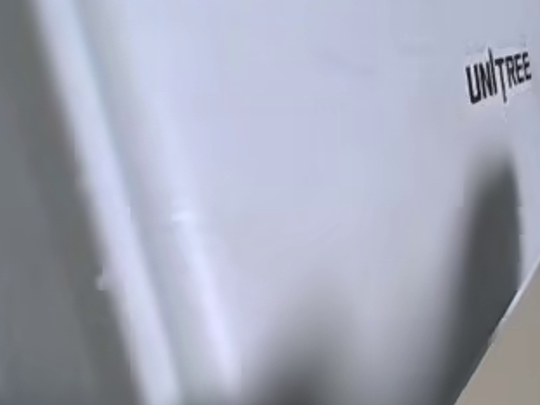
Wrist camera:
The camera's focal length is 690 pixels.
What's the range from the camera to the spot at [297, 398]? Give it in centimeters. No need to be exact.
8
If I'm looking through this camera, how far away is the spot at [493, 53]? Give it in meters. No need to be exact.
0.15
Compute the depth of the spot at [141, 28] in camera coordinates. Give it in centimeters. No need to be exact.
7
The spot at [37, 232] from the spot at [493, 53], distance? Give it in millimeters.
112
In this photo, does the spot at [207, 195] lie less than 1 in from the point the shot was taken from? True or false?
False
